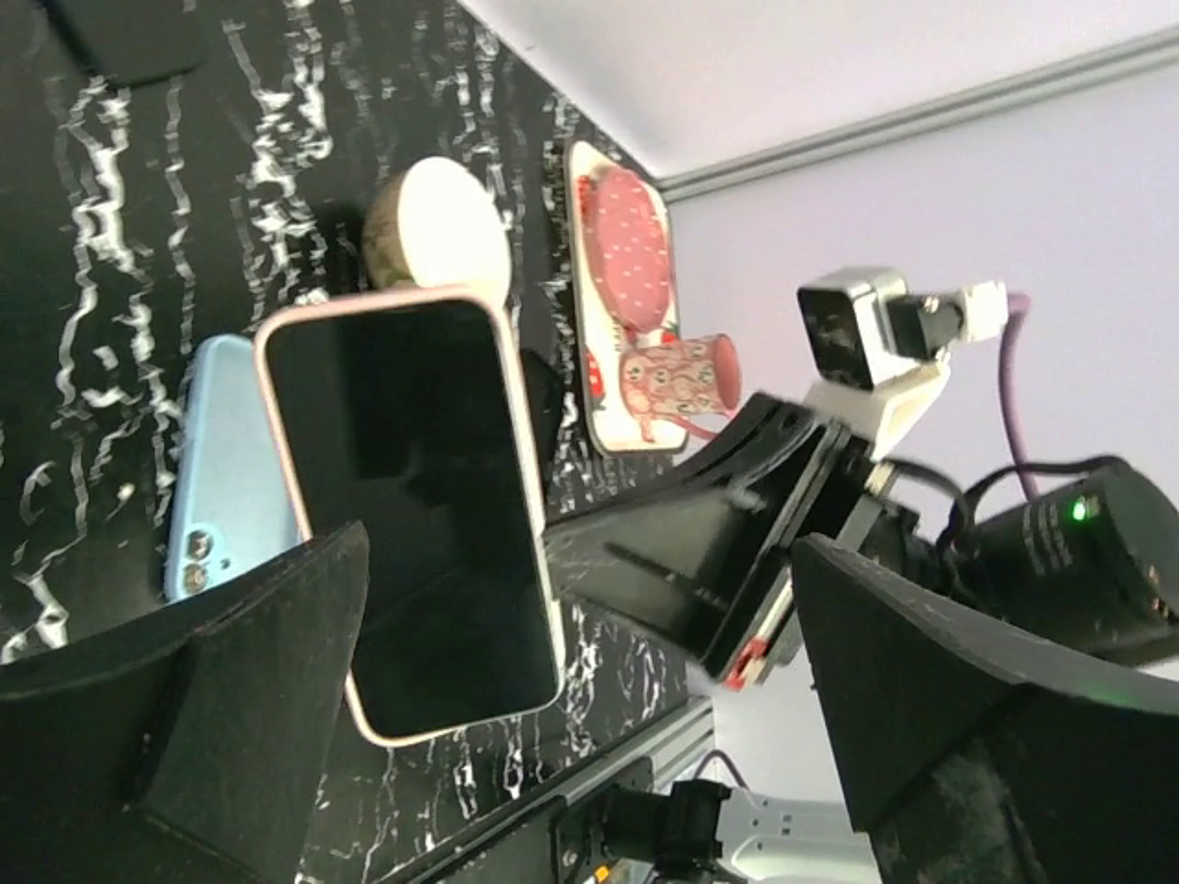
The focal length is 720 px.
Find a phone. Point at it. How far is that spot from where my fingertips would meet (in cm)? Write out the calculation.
Where the fingertips would meet: pixel (582, 542), depth ≈ 14.9 cm
Phone: pixel (395, 396), depth ≈ 21.5 cm
Ahead = object depth - fingertip depth = 21.5 - 14.9 = 6.6 cm
Right of the fingertips ≈ -5.7 cm
Down from the fingertips ≈ -3.5 cm
Straight-line distance = √(ahead² + right² + down²) = √(6.6² + (-5.7)² + (-3.5)²) = 9.4 cm
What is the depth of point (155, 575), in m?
0.367
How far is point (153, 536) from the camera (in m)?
0.368
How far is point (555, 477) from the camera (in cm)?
70.5
